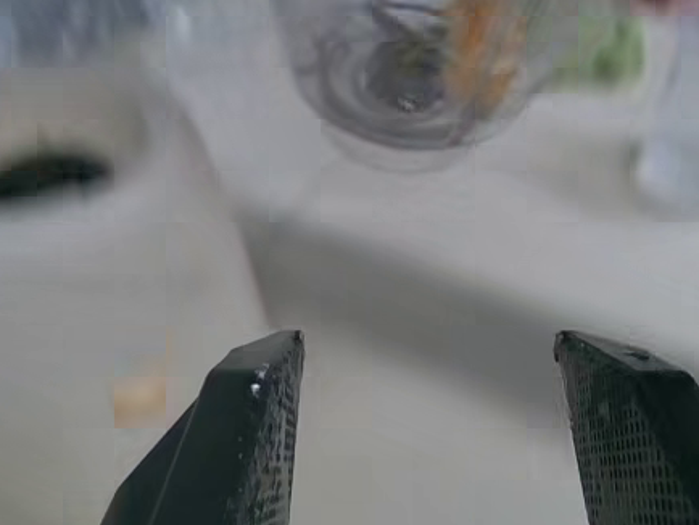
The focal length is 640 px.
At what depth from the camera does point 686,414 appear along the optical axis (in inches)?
2.70

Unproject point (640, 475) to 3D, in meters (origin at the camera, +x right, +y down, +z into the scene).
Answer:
(0.033, 0.024, 0.070)

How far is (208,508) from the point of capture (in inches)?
2.31

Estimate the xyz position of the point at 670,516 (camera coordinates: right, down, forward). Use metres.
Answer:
(0.033, 0.026, 0.062)

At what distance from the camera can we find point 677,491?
0.062m

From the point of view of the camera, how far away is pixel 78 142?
244mm

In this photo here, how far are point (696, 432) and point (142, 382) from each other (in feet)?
0.646

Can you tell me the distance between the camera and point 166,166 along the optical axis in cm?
20.9

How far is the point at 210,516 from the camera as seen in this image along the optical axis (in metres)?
0.058

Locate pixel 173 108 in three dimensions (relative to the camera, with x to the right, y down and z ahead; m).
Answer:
(-0.063, -0.055, 0.231)

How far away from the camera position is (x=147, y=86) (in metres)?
0.241

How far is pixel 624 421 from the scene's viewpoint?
0.075 metres

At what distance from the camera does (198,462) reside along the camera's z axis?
2.51 inches
